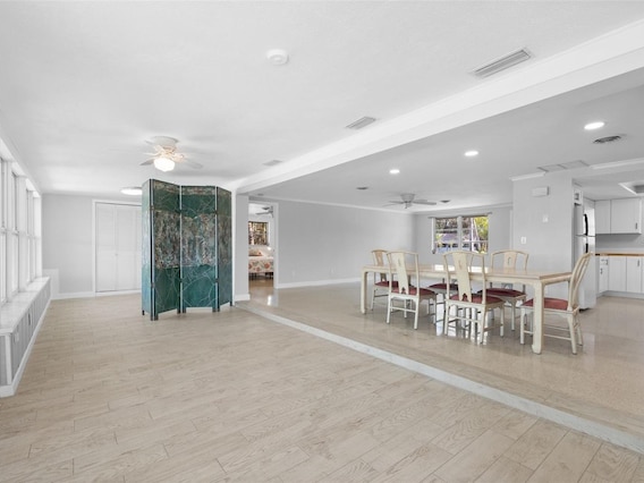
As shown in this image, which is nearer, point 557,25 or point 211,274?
point 557,25

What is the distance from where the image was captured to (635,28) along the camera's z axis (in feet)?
6.26

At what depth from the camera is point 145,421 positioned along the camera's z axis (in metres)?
2.29

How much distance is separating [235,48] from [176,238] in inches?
163

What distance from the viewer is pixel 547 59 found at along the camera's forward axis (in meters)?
2.24

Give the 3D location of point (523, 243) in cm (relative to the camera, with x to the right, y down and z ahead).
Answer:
(330, 3, 576)

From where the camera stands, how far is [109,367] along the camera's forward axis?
10.7ft

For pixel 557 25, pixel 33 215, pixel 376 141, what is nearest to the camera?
pixel 557 25

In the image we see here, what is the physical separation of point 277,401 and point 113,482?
1111 millimetres

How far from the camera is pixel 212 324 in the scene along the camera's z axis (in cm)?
500

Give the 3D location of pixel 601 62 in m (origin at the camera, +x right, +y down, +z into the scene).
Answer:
(1.62, -1.04, 2.04)

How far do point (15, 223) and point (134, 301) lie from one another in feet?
9.16

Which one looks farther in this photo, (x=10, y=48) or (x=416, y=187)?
(x=416, y=187)

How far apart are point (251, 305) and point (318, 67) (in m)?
4.56

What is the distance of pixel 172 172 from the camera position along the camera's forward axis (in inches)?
226

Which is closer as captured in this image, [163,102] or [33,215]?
[163,102]

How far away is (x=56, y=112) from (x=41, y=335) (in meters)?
2.92

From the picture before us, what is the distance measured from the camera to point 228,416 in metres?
2.36

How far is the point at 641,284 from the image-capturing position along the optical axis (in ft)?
22.7

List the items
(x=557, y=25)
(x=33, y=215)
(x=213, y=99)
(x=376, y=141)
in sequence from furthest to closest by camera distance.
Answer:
1. (x=33, y=215)
2. (x=376, y=141)
3. (x=213, y=99)
4. (x=557, y=25)

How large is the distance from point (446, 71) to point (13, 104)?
3523 millimetres

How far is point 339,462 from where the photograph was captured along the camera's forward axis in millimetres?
1878

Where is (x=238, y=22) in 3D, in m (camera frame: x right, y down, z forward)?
(-0.45, -1.20, 1.90)
